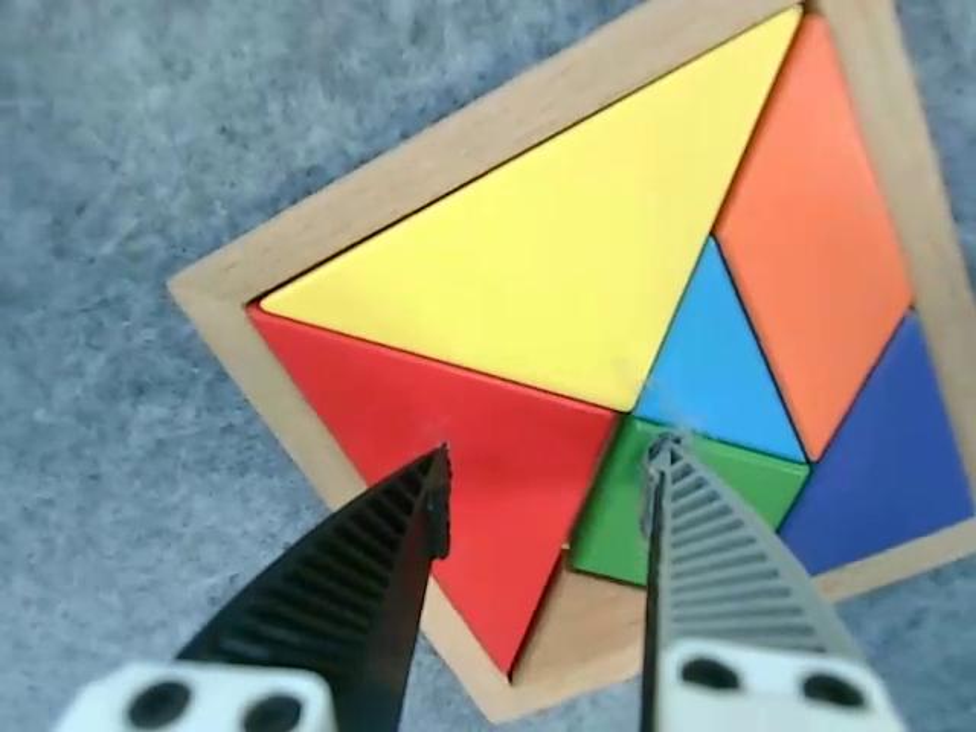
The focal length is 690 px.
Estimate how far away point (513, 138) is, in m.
0.108
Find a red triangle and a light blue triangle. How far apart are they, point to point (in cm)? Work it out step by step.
Red triangle: pixel (456, 433), depth ≈ 12.7 cm
Light blue triangle: pixel (711, 374), depth ≈ 12.1 cm
Offset in the image plane ≈ 4.6 cm
Depth offset = 12.7 − 12.1 = 0.6 cm
Total distance = √(offset in the image plane² + depth offset²) = √(4.6² + 0.6²) = 4.6 cm
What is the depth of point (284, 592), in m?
0.090
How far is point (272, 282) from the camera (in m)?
0.118
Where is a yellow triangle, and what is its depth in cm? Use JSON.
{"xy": [566, 260], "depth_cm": 11.4}
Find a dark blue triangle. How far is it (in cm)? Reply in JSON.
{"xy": [891, 458], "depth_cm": 12.8}
